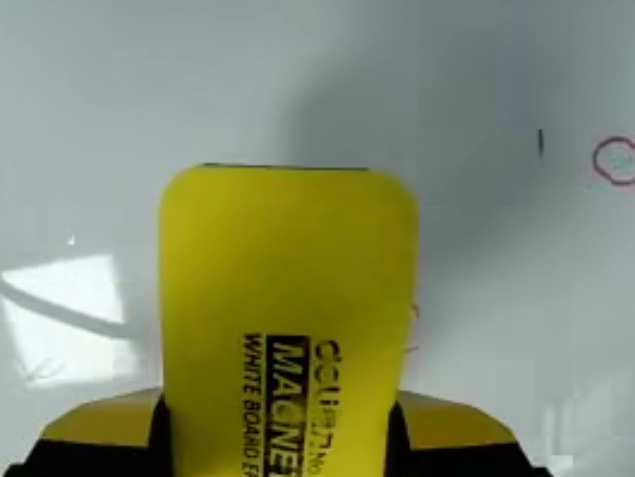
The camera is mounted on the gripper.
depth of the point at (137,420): 84 millimetres
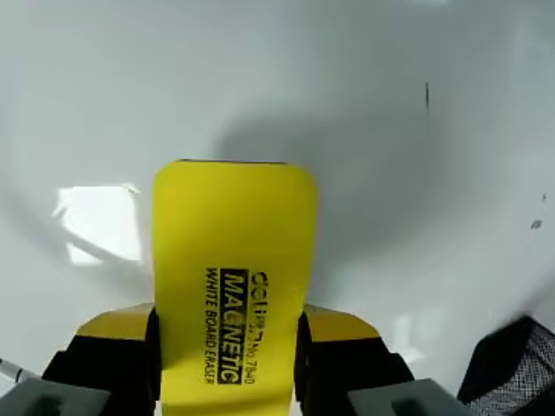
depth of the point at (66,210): 141 millimetres
